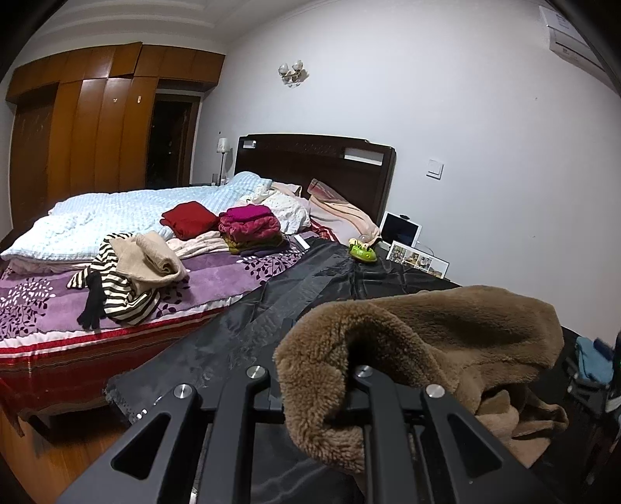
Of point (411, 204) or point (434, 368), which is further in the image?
point (411, 204)

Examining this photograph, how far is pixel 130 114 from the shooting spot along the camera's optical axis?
75.00 inches

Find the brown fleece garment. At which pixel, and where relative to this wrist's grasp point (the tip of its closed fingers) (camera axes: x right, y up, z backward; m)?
(446,337), offset (0.083, -0.008, 0.013)

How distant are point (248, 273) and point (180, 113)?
3.963 m

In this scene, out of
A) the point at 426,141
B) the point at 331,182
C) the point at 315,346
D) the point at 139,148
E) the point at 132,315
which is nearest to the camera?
the point at 315,346

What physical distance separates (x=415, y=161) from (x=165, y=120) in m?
4.089

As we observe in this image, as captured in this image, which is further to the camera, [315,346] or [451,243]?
[451,243]

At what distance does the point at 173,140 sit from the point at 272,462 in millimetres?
4679

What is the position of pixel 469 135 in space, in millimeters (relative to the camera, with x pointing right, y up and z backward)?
(854, 684, -891)

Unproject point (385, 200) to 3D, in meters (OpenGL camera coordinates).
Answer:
(0.473, 0.391, -1.326)

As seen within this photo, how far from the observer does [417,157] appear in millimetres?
1137

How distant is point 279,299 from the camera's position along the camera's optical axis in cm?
40.3

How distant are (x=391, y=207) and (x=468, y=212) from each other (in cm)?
46.2

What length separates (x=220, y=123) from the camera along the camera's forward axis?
258.8 centimetres

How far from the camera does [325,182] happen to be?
157.5 cm

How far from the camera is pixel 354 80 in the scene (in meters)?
1.263

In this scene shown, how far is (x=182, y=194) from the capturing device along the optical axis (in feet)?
5.097

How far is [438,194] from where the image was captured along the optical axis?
3.615 ft
